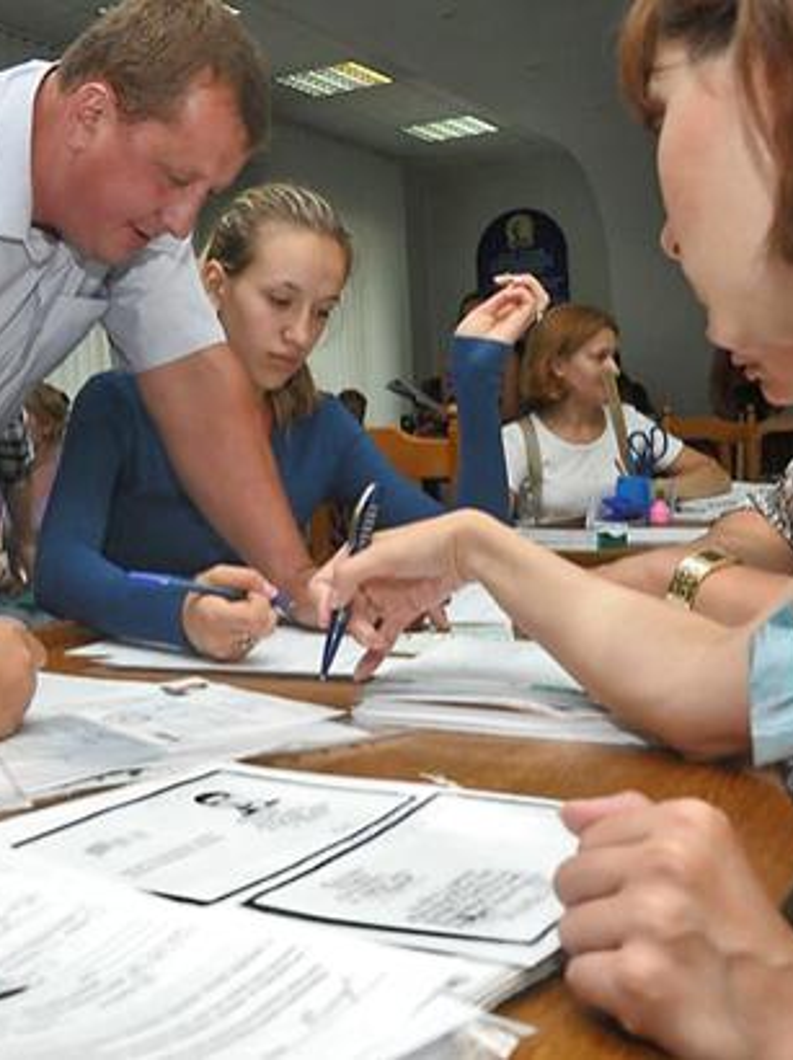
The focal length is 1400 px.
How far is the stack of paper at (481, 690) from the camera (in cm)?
117.6
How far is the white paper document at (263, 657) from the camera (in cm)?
142.4
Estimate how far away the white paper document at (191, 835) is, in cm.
80.1
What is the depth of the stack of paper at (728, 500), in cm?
331.2
